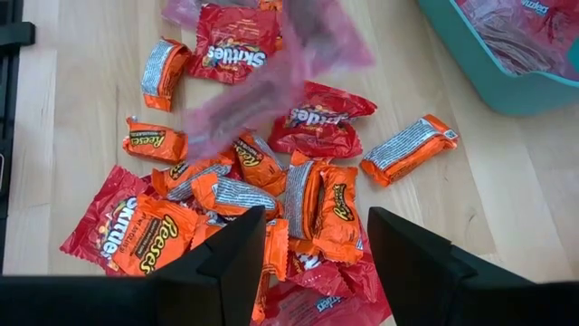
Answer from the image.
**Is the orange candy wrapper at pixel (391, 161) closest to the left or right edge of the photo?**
right

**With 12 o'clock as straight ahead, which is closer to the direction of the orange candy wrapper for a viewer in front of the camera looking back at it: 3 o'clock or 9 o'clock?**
9 o'clock

